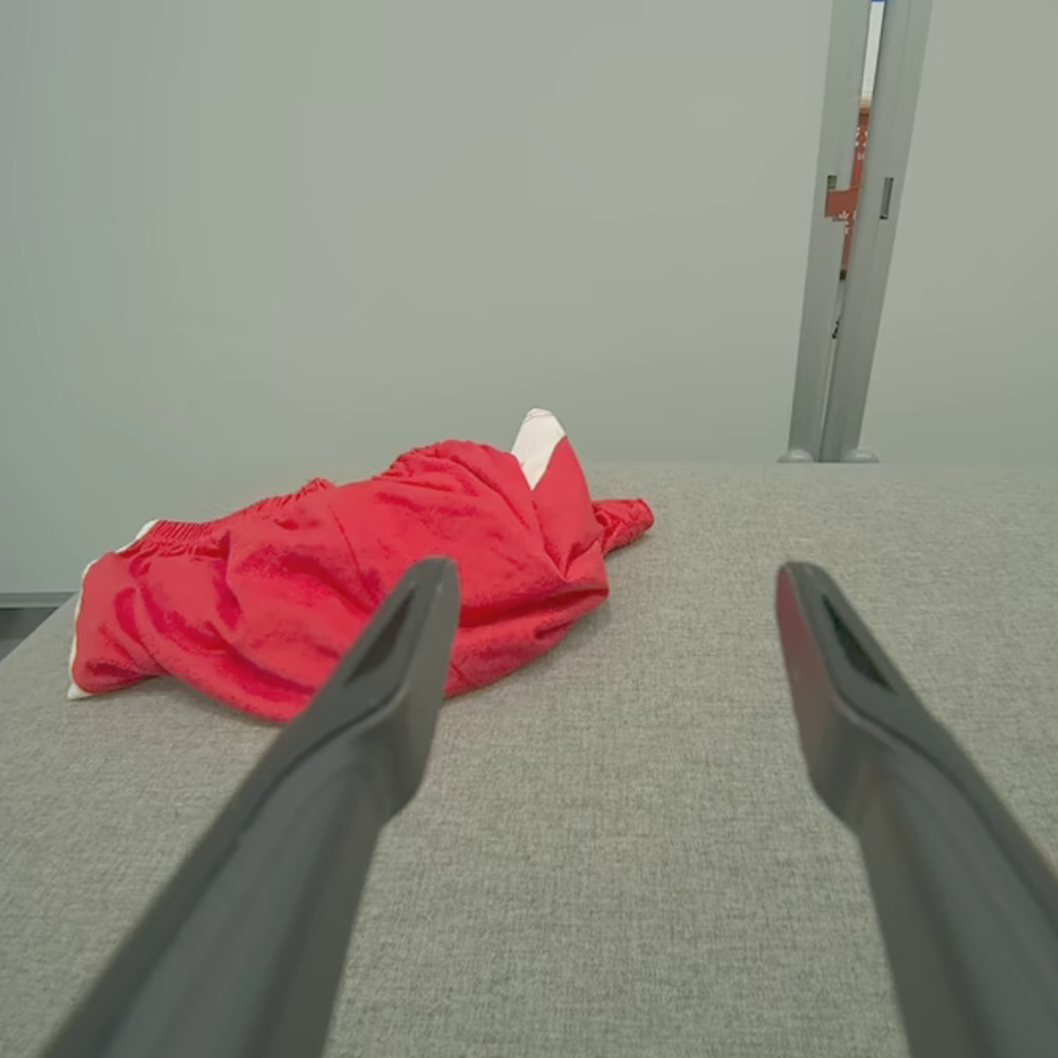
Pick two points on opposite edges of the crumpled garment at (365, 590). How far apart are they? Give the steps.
Actual size: about 25.7 cm
Edge pixels: (69, 677), (648, 508)
Size in the image = sqrt((648 - 69)^2 + (677 - 508)^2) = 603 px
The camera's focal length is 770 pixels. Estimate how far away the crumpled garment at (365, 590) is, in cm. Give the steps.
Distance = focal length * actual size / size in the image = 770 * 25.7 / 603 = 32.8 cm
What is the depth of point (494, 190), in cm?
68.7
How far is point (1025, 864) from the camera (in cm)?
6.3
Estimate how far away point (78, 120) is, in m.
0.656
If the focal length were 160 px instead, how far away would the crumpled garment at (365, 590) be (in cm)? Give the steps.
Distance = focal length * actual size / size in the image = 160 * 25.7 / 603 = 6.8 cm
